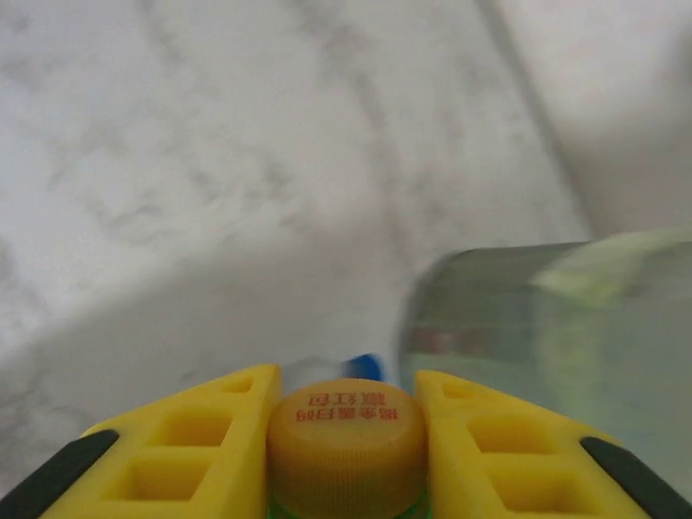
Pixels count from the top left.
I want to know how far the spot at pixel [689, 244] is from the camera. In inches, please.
9.0

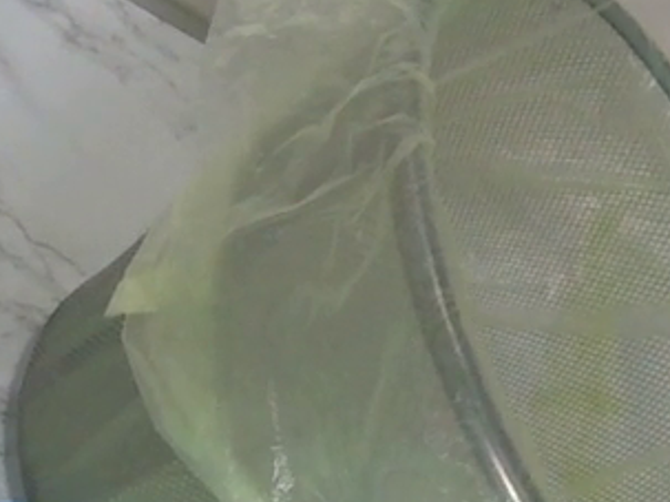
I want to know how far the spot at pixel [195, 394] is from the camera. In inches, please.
10.5

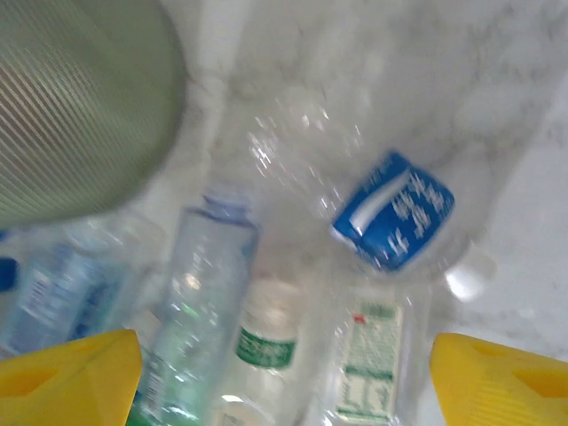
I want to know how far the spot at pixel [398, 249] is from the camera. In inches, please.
7.2

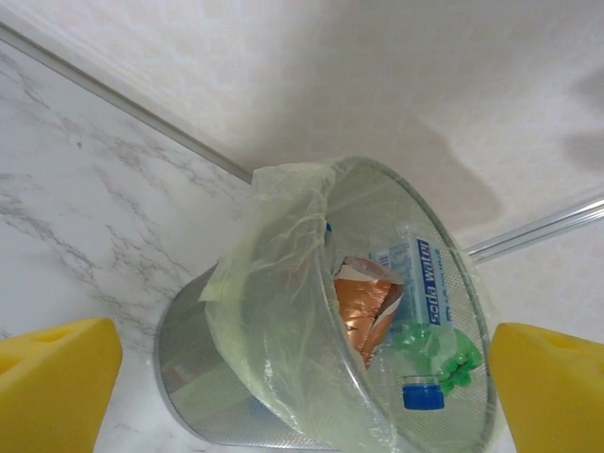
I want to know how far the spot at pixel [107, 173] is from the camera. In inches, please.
18.4

